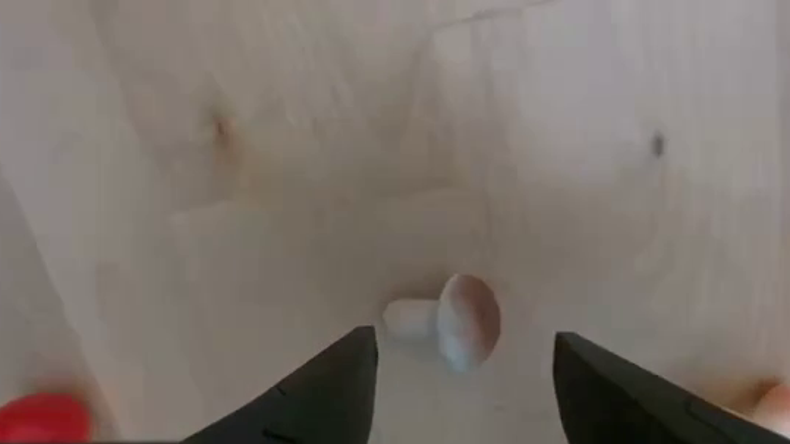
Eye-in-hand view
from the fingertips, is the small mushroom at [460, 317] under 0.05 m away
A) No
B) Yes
B

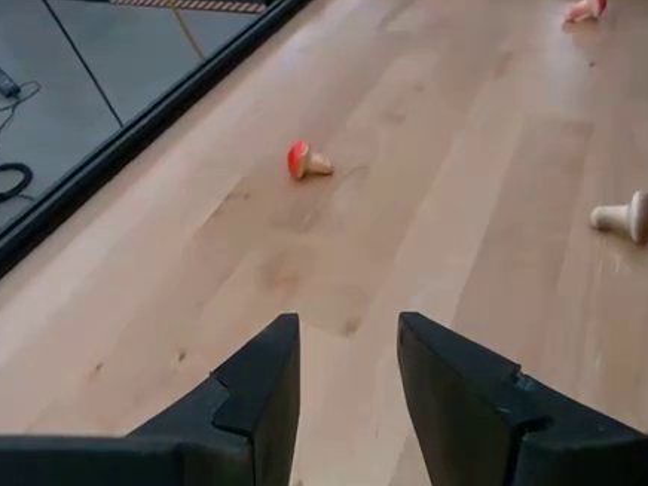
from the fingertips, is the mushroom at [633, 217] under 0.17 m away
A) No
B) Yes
A

